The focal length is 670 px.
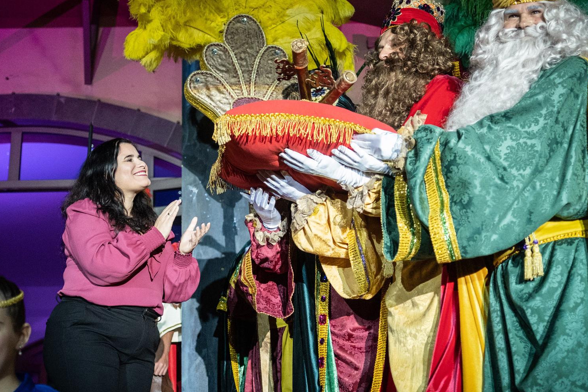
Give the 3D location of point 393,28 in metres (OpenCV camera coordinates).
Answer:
(0.43, -0.73, 2.90)

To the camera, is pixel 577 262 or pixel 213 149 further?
pixel 213 149

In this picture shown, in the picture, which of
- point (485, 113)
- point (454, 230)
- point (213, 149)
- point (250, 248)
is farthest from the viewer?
point (213, 149)

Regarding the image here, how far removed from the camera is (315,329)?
2.68 metres

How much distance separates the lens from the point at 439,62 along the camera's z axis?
274cm

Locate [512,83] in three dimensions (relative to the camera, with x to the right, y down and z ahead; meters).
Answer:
(0.70, -0.36, 2.13)

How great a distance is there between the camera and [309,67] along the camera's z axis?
3660mm

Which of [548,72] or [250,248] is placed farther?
[250,248]

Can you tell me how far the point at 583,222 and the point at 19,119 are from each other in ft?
16.3

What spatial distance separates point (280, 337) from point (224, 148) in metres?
1.10

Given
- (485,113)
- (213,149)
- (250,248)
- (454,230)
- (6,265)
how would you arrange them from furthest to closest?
(6,265)
(213,149)
(250,248)
(485,113)
(454,230)

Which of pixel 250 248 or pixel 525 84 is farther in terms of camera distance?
pixel 250 248

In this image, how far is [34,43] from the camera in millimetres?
5868

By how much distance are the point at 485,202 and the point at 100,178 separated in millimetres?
1848

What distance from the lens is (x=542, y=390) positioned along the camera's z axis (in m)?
1.77

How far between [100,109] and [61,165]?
0.69 metres

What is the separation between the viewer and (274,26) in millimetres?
3825

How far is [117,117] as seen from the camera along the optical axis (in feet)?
18.6

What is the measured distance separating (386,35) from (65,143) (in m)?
3.94

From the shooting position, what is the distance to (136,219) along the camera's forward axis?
303cm

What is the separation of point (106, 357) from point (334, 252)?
41.2 inches

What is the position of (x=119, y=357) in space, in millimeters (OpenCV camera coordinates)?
(-715, 661, 2798)

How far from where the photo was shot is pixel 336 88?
235 centimetres
